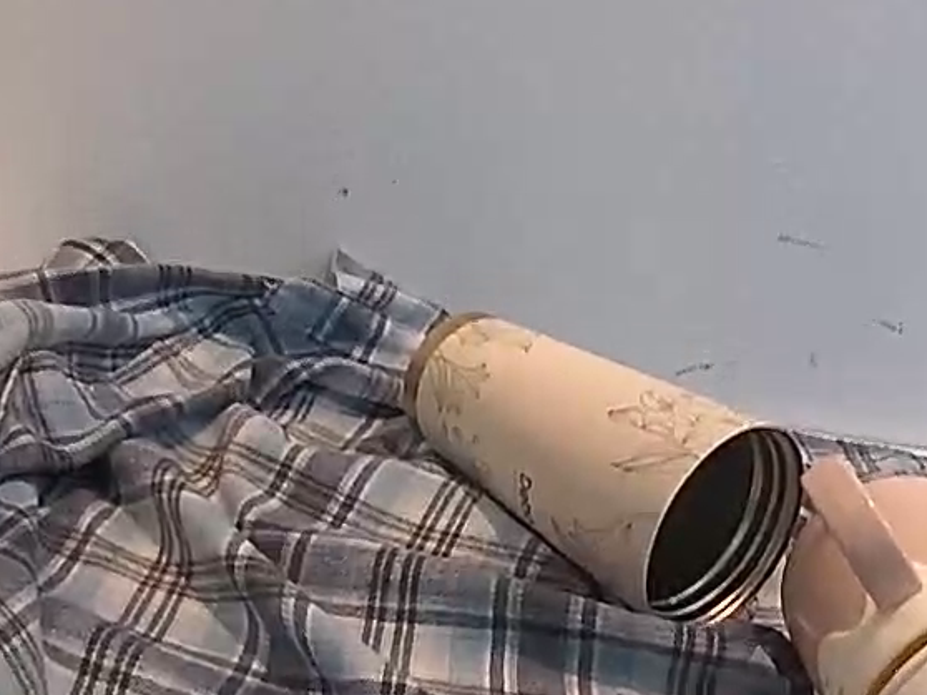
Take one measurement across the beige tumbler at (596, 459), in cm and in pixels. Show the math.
Real size: about 7.4 cm
Edges: (558, 552), (634, 371)
Apparent size = sqrt((634 - 558)^2 + (552 - 371)^2) = 196 px
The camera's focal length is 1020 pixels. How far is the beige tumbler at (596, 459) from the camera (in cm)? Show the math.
Distance = focal length * real size / apparent size = 1020 * 7.4 / 196 = 38.5 cm
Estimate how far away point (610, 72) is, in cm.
51.7
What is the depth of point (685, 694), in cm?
34.4
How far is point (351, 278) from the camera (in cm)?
50.8
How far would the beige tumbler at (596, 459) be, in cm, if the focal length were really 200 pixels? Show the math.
Distance = focal length * real size / apparent size = 200 * 7.4 / 196 = 7.6 cm
